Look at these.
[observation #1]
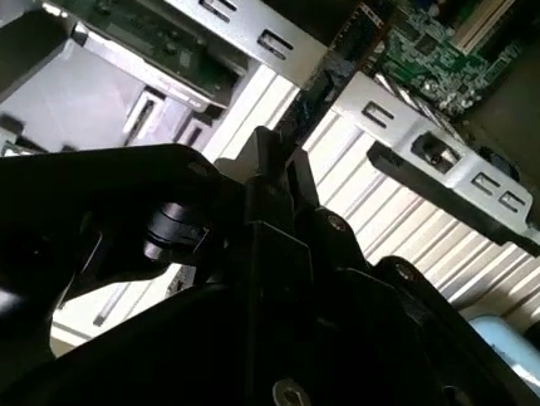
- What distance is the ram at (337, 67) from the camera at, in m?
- Maybe 0.139 m.
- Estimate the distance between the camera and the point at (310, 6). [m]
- I'd estimate 0.168 m.
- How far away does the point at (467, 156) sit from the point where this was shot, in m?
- 0.185 m.
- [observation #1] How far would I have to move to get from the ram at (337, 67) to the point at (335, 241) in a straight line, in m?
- Best guess: 0.052 m.
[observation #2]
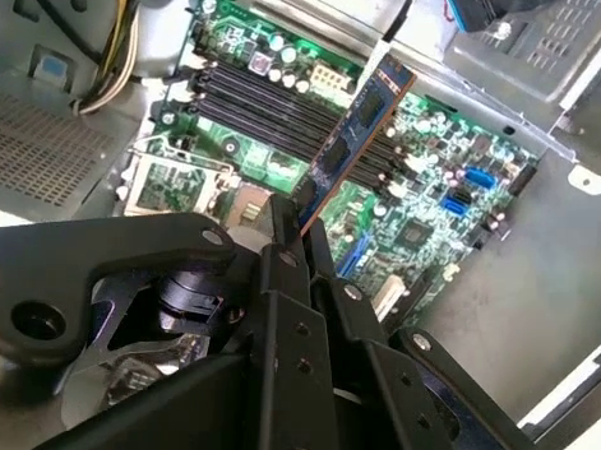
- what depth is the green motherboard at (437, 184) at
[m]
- Maybe 0.355 m.
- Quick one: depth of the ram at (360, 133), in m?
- Depth: 0.145 m.
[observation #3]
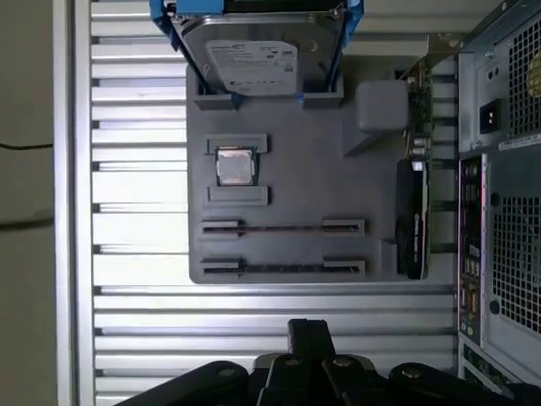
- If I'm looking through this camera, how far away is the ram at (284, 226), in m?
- That's 0.369 m.
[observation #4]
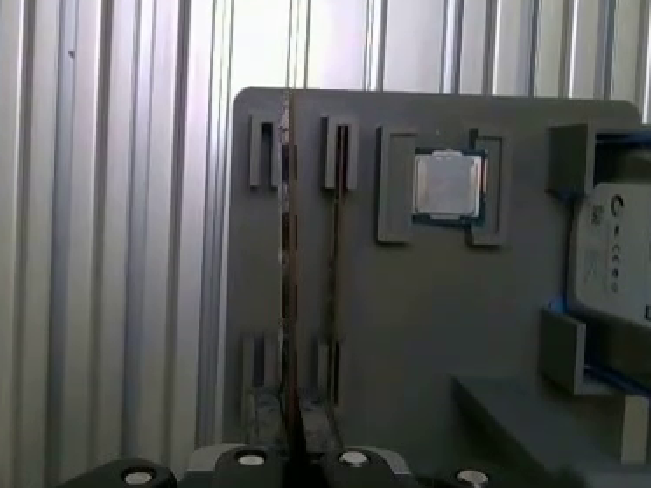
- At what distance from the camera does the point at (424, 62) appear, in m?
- It's 0.353 m away.
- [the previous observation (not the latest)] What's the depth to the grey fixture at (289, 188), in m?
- The camera is 0.369 m from the grey fixture at (289, 188).
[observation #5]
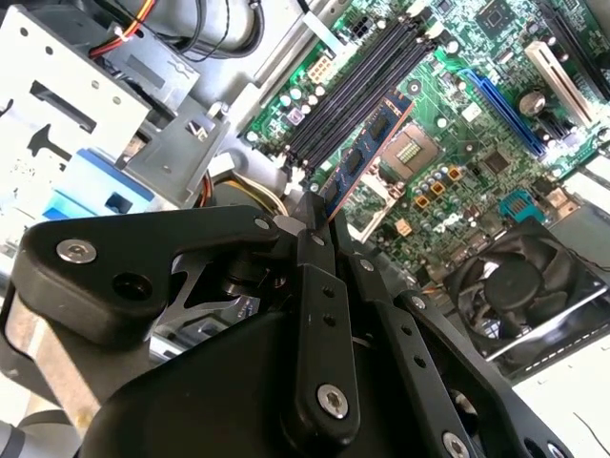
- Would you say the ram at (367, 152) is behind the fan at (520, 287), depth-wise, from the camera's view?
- No.
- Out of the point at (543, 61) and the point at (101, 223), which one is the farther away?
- The point at (543, 61).
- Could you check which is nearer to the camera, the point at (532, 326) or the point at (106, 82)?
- The point at (106, 82) sits closer.
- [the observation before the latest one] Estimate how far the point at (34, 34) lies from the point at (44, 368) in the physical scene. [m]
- Straight line: 0.171 m.
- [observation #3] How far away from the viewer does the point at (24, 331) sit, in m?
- I'd estimate 1.174 m.
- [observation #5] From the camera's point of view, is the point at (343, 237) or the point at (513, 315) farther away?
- The point at (513, 315) is more distant.
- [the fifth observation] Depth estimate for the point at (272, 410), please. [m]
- About 0.064 m.
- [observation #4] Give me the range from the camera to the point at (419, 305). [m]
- Roughly 0.361 m from the viewpoint.
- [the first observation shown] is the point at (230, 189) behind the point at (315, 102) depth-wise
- No.
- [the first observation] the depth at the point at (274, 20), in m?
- I'd estimate 0.155 m.
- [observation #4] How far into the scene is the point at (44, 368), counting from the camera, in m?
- That's 0.346 m.
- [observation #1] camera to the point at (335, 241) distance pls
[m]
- Its depth is about 0.117 m.
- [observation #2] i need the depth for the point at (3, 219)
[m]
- About 0.194 m.
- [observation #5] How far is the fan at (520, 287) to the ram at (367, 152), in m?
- Roughly 0.213 m in a straight line.
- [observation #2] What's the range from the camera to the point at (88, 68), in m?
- It's about 0.312 m away.
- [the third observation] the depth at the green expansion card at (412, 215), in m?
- Roughly 0.295 m from the viewpoint.
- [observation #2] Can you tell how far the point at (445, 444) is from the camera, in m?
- 0.079 m, roughly.
